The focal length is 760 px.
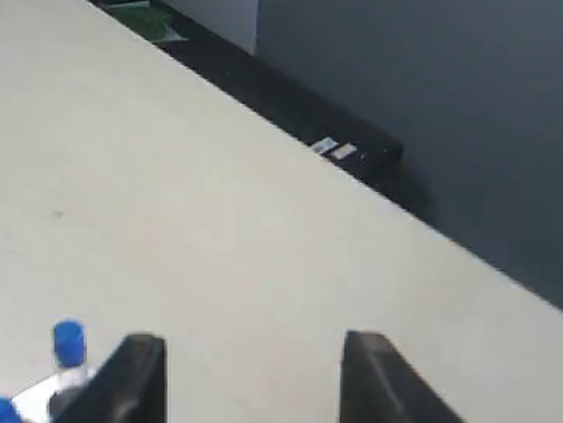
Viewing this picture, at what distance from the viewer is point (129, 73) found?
664 millimetres

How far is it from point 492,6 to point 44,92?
1.475 feet

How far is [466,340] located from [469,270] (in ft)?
0.206

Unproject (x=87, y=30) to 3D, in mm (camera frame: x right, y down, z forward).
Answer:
(-185, -173, 720)

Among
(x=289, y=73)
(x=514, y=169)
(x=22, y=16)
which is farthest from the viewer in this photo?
(x=289, y=73)

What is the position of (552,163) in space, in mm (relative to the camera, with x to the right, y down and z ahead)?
(276, -49, 789)

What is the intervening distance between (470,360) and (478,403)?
0.099 ft

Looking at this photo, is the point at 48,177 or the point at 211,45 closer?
the point at 48,177

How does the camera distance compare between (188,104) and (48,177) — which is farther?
(188,104)

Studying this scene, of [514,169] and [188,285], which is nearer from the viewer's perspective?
[188,285]

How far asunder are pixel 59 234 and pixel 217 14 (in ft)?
2.542

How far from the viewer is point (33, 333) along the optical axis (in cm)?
43.1

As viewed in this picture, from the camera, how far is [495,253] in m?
0.900

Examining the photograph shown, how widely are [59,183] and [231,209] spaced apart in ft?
0.406

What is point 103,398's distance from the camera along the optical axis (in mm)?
93

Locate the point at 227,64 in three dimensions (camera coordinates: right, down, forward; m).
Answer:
(-0.077, -0.208, 1.070)

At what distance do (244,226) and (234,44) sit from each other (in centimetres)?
71.7

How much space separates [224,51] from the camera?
1.096 m

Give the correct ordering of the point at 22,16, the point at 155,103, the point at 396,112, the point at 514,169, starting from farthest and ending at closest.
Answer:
the point at 396,112
the point at 514,169
the point at 22,16
the point at 155,103

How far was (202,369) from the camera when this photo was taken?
1.395ft

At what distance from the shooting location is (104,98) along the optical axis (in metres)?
0.630

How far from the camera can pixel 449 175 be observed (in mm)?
913

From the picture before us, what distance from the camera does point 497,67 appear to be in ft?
2.620
